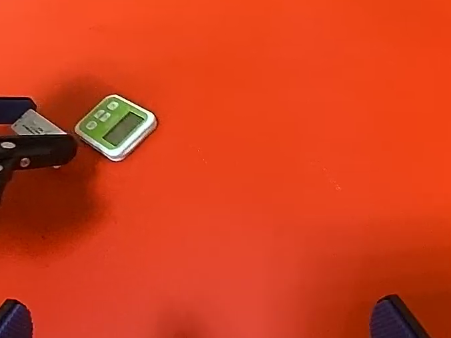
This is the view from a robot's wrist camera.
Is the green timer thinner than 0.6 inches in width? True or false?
false

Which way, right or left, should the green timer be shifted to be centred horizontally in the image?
right

